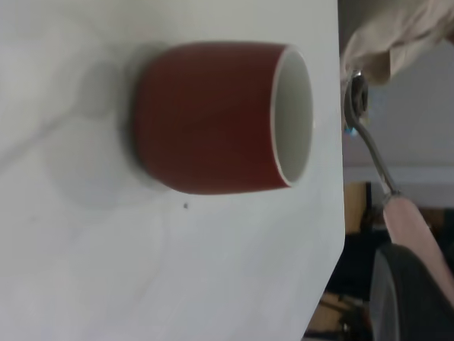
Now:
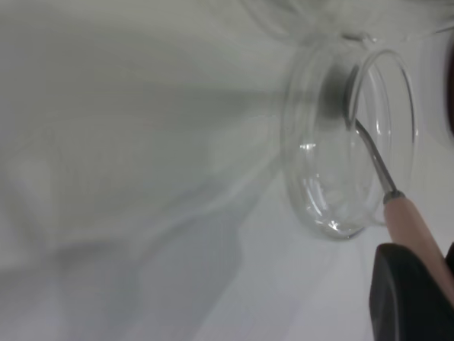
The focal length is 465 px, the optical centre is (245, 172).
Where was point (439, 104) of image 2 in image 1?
[116, 152]
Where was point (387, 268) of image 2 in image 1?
on the gripper
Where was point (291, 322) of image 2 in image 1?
out of view
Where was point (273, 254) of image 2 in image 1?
out of view
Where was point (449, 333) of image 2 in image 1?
on the gripper
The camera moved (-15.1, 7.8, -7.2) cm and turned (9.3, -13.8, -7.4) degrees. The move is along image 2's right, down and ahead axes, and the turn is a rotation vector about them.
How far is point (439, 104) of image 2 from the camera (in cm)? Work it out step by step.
Match in image 1: (116, 152)
Lens distortion: small
Without the rotation = (116, 152) rotated by (-9.3, 13.8, 7.4) degrees = (230, 218)
Disparity in x = 230 - 439 = -209 px
Pixels from centre = 230 - 245 = -15 px
Depth = (focal length * move right - pixels from centre * move ahead) / disparity = (465 * (-15.1) - (-15) * (-7.2)) / (-209) = (-7021.5 - 108) / (-209) = -7129.5 / (-209) = 34.1 cm
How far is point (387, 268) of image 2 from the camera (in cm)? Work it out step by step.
Match in image 1: it moves with the camera, so can't triangulate
Depth by eye ~ 11.1 cm
